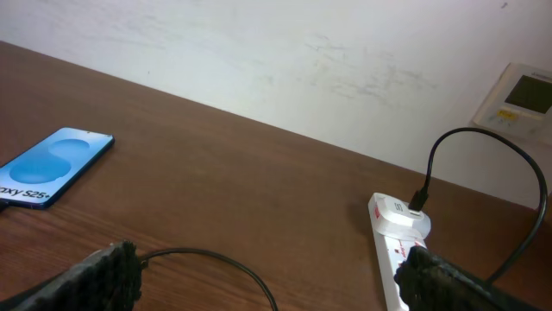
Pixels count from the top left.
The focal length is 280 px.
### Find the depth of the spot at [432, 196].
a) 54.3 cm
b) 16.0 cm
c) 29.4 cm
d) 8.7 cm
a)

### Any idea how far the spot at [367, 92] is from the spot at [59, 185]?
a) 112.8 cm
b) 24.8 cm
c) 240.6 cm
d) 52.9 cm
d)

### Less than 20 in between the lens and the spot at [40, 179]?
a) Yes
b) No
a)

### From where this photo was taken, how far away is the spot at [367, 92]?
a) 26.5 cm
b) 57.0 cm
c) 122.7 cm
b)

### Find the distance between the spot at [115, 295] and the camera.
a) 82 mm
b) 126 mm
a)

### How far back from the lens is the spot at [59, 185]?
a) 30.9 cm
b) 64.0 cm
a)

